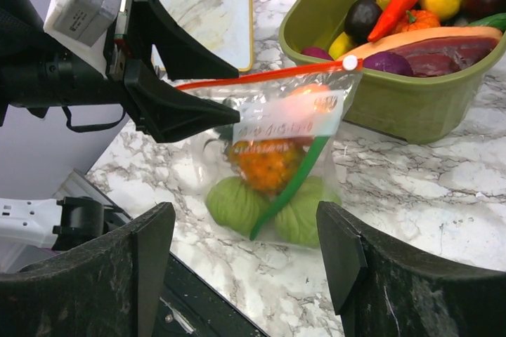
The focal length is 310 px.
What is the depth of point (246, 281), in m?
0.468
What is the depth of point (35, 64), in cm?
24.4
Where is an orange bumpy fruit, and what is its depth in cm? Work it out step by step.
Location: (267, 159)
Opposite edges: (241, 141), (291, 178)
Size in the image = √((291 − 241)² + (178 − 141)²) = 62 px
Physical size ≈ 7.6 cm
Depth = focal length × physical size / size in the image = 310 × 7.6 / 62 = 38.0 cm
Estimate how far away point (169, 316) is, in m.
0.485
